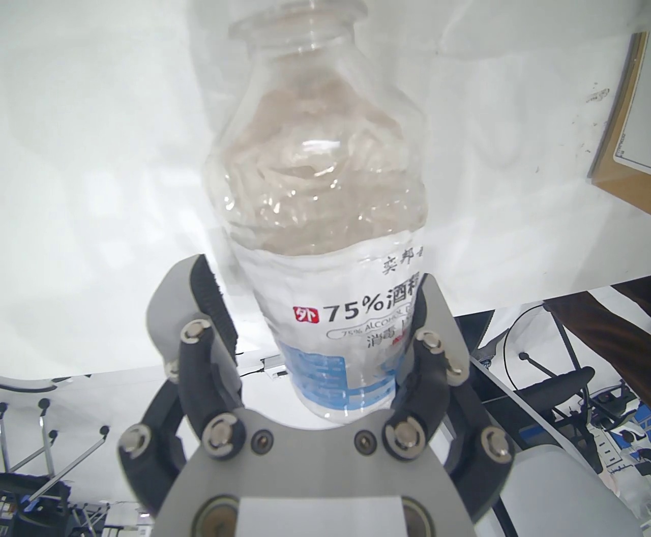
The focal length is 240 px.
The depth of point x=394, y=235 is 2.4 in.
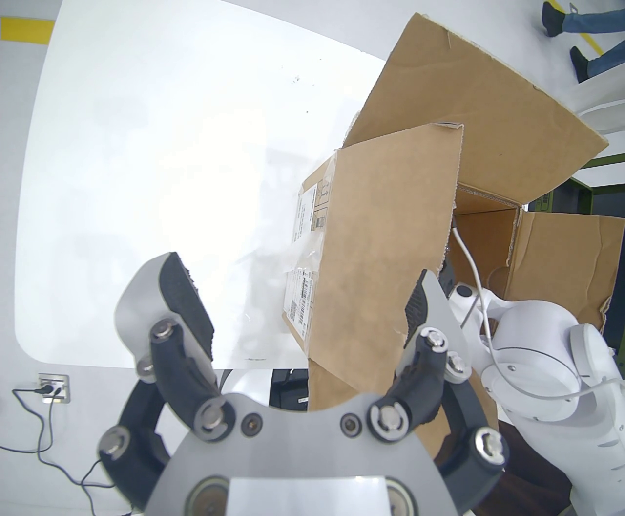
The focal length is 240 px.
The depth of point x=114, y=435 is 2.5 in.
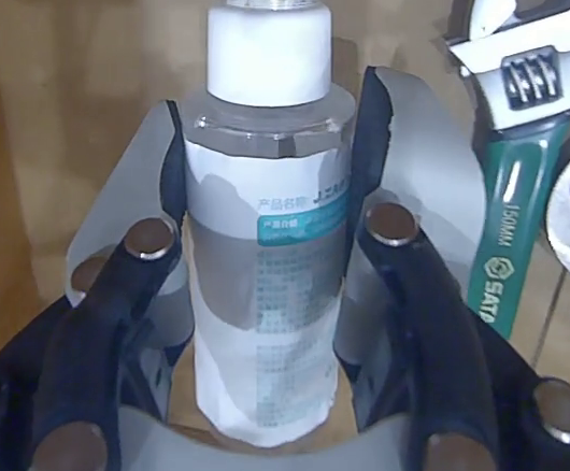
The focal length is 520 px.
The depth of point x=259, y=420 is 5.4 in.
